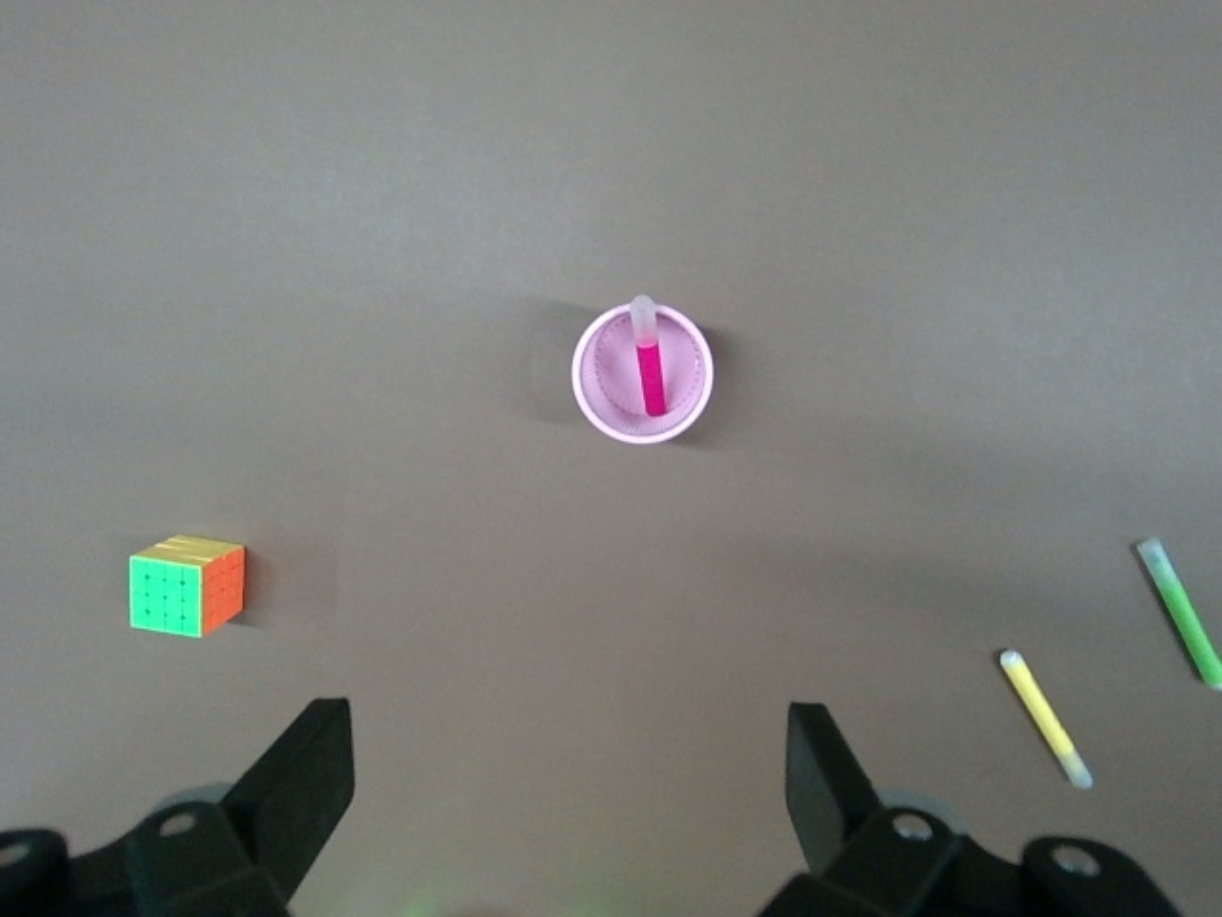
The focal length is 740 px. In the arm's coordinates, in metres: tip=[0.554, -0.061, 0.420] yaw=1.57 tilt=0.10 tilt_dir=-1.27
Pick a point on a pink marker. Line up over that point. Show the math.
Pink marker: pixel (642, 306)
Where the gripper would land: (657, 481)
Error right in the image ~ -0.003 m
Error up in the image ~ 0.125 m
Image right, in the arm's axes = (cos(yaw), sin(yaw)) = (cos(1.57), sin(1.57)) = (0.001, 1.000)
Image up, in the arm's axes = (-sin(yaw), cos(yaw)) = (-1.000, 0.001)
Move = error right * image right + error up * image up = -0.003 * (0.001, 1.000) + 0.125 * (-1.000, 0.001) = (-0.125, -0.003) m
Target = tip + move = (0.554, -0.061) + (-0.125, -0.003) = (0.429, -0.064) m
Distance to move = sqrt((-0.125)**2 + (-0.003)**2) = 0.125 m
Lined up already (within 0.02 m)? 0.125 >= 0.02, so no
